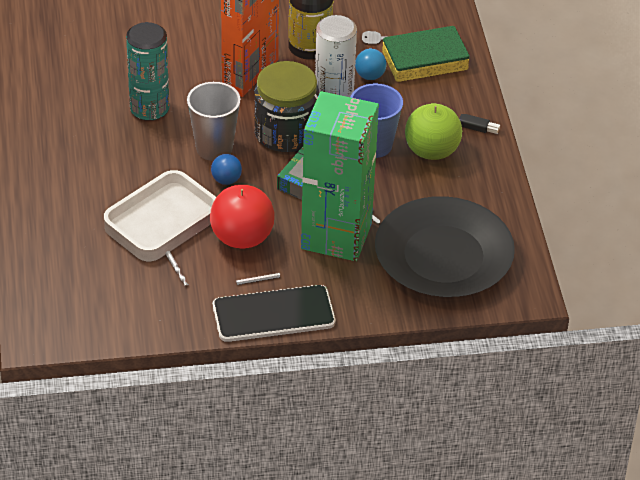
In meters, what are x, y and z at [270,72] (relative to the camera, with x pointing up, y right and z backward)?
(0.219, -0.065, -2.880)

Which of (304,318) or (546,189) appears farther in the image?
(546,189)

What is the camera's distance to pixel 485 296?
8.995 ft

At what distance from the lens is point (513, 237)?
9.234ft

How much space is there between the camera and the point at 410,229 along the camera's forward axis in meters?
2.81

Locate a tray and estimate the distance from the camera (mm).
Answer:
[159,215], 2822 mm

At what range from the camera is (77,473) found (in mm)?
2402

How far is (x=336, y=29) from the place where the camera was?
288.5 centimetres

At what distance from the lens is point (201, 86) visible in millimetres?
2873

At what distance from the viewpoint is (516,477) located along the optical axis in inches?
99.24

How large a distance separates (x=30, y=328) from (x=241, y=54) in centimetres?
49.9

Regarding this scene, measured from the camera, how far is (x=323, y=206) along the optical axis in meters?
2.73

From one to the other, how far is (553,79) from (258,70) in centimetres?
148.2

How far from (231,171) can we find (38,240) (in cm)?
26.3

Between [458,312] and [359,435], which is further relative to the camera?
[458,312]

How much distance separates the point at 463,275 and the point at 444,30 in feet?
1.46

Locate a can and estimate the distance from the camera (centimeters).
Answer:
(336, 55), 289.1 centimeters

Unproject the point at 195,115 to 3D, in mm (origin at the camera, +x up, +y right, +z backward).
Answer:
(161, -161, -2840)

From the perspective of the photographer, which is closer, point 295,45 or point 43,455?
point 43,455
